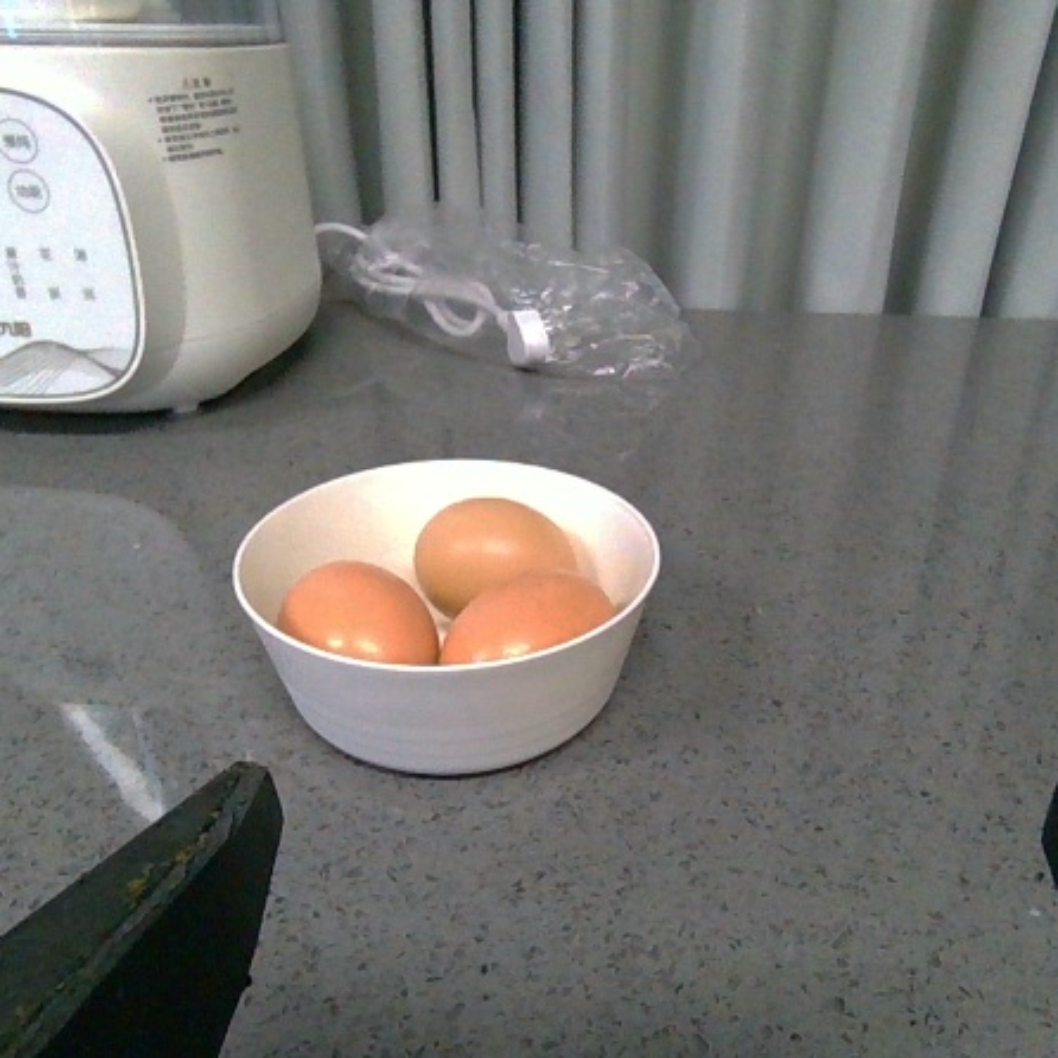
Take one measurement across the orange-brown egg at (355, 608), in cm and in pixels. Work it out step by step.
Real size ~ 4.1 cm
Edge pixels: (287, 595), (434, 625)
Size in pixels = sqrt((434 - 287)**2 + (625 - 595)**2) = 150 px
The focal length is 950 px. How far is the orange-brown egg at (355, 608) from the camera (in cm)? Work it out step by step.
Depth = focal length * real size / size in pixels = 950 * 4.1 / 150 = 26.0 cm
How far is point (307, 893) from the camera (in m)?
0.220
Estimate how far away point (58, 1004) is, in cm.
6.5
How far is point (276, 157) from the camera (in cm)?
47.3
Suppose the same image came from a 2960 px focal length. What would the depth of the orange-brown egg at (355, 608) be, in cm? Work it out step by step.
Depth = focal length * real size / size in pixels = 2960 * 4.1 / 150 = 80.9 cm
